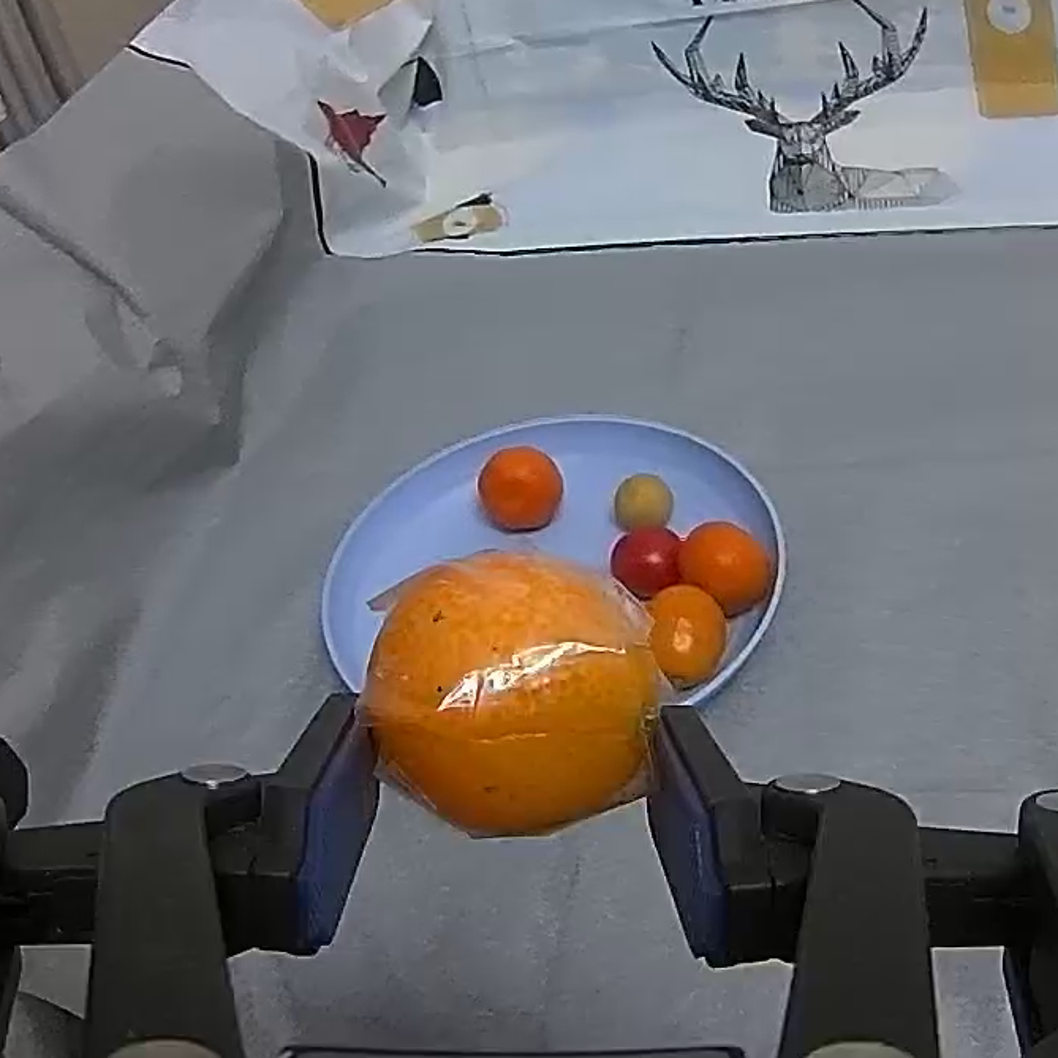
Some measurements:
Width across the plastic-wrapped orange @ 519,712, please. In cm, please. Around 3.4 cm, I'd say.
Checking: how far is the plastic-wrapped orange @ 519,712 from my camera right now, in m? Maybe 0.126 m.
